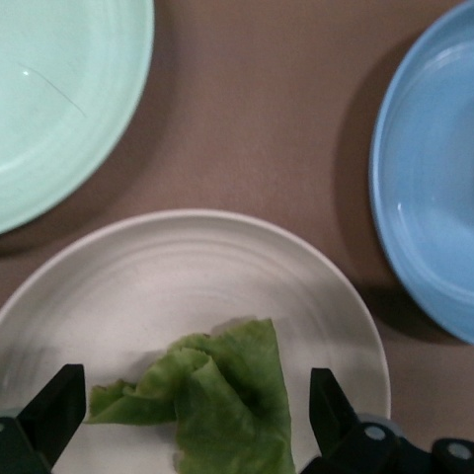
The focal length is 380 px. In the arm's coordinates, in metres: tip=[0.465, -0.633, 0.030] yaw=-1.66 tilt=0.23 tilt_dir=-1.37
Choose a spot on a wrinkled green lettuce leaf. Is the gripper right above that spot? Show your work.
Wrinkled green lettuce leaf: pixel (219, 401)
Where the gripper would land: (196, 381)
Offset right in the picture: about 0.010 m
Offset up in the picture: about -0.009 m
Picture right, in the arm's axes = (cos(yaw), sin(yaw)) = (cos(-1.66), sin(-1.66)) = (-0.089, -0.996)
Picture up, in the arm's axes = (-sin(yaw), cos(yaw)) = (0.996, -0.089)
Move = offset right * picture right + offset up * picture up = 0.010 * (-0.089, -0.996) + (-0.009) * (0.996, -0.089) = (-0.010, -0.009) m
Target = tip + move = (0.465, -0.633) + (-0.010, -0.009) = (0.455, -0.642) m
Length of the move = sqrt((-0.010)^2 + (-0.009)^2) = 0.013 m
Lined up (within 0.02 m)? 0.013 < 0.02, so yes
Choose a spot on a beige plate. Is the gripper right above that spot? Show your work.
Beige plate: pixel (170, 268)
Where the gripper would land: (196, 381)
Offset right in the picture: about -0.009 m
Offset up in the picture: about 0.049 m
Picture right, in the arm's axes = (cos(yaw), sin(yaw)) = (cos(-1.66), sin(-1.66)) = (-0.089, -0.996)
Picture up, in the arm's axes = (-sin(yaw), cos(yaw)) = (0.996, -0.089)
Move = offset right * picture right + offset up * picture up = -0.009 * (-0.089, -0.996) + 0.049 * (0.996, -0.089) = (0.050, 0.005) m
Target = tip + move = (0.465, -0.633) + (0.050, 0.005) = (0.515, -0.628) m
Length of the move = sqrt(0.050^2 + 0.005^2) = 0.050 m
Lined up (within 0.02 m)? 0.050 >= 0.02, so no
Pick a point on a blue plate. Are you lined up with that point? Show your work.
Blue plate: pixel (436, 197)
Where the gripper would land: (196, 381)
Offset right in the picture: about 0.145 m
Offset up in the picture: about 0.083 m
Picture right, in the arm's axes = (cos(yaw), sin(yaw)) = (cos(-1.66), sin(-1.66)) = (-0.089, -0.996)
Picture up, in the arm's axes = (-sin(yaw), cos(yaw)) = (0.996, -0.089)
Move = offset right * picture right + offset up * picture up = 0.145 * (-0.089, -0.996) + 0.083 * (0.996, -0.089) = (0.070, -0.152) m
Target = tip + move = (0.465, -0.633) + (0.070, -0.152) = (0.535, -0.785) m
Length of the move = sqrt(0.070^2 + (-0.152)^2) = 0.167 m
Lined up (within 0.02 m)? 0.167 >= 0.02, so no
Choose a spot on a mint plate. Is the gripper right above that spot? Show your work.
Mint plate: pixel (12, 109)
Where the gripper would land: (196, 381)
Offset right in the picture: about -0.078 m
Offset up in the picture: about 0.124 m
Picture right, in the arm's axes = (cos(yaw), sin(yaw)) = (cos(-1.66), sin(-1.66)) = (-0.089, -0.996)
Picture up, in the arm's axes = (-sin(yaw), cos(yaw)) = (0.996, -0.089)
Move = offset right * picture right + offset up * picture up = -0.078 * (-0.089, -0.996) + 0.124 * (0.996, -0.089) = (0.130, 0.067) m
Target = tip + move = (0.465, -0.633) + (0.130, 0.067) = (0.595, -0.566) m
Length of the move = sqrt(0.130^2 + 0.067^2) = 0.146 m
Lined up (within 0.02 m)? 0.146 >= 0.02, so no
